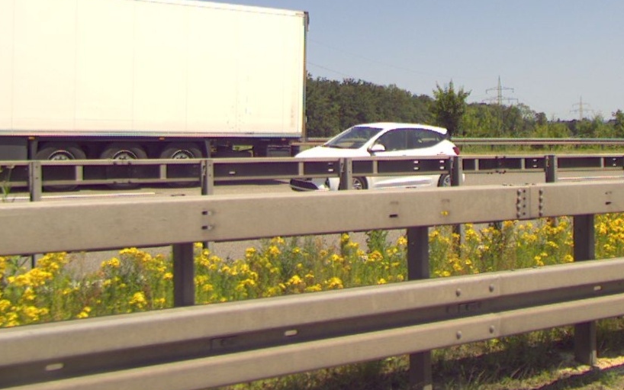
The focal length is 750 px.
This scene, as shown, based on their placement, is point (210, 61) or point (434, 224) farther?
point (210, 61)

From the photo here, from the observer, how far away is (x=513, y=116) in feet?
145

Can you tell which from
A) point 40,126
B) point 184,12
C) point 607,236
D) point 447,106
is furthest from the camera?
point 447,106

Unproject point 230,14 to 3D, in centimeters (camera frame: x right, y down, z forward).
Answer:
(-184, -391, 1663)

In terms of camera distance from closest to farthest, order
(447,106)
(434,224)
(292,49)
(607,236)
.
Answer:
(434,224)
(607,236)
(292,49)
(447,106)

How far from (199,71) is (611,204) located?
12.8 metres

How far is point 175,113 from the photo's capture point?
53.2 feet

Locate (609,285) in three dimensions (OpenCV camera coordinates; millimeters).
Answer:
(1706, 490, 4435)

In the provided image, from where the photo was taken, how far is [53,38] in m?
14.7

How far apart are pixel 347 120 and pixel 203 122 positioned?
152 inches

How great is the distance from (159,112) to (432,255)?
10.6 meters

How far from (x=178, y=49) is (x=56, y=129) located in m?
3.06

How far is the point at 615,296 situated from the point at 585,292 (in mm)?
182

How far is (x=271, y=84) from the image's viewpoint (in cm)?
1736

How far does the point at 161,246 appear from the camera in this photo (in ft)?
10.7

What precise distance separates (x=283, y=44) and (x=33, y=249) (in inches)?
589

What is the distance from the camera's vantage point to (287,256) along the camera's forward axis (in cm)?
604

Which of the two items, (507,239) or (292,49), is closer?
(507,239)

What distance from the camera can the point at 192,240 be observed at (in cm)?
323

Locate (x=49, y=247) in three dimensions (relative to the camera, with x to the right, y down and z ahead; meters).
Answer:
(-1.01, 0.19, 2.89)

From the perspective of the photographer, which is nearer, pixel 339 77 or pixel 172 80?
pixel 172 80

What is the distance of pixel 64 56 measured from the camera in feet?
48.7

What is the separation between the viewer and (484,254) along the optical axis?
22.4 ft
